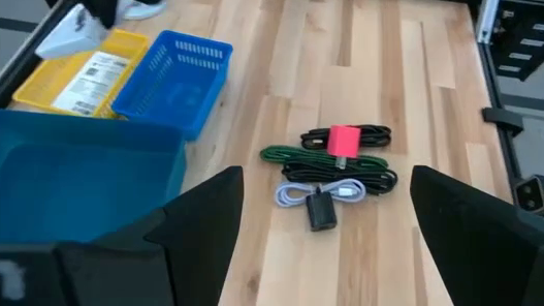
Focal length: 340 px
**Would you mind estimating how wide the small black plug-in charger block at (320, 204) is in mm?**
32

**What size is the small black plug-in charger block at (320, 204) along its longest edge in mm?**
51

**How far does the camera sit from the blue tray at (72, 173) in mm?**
427

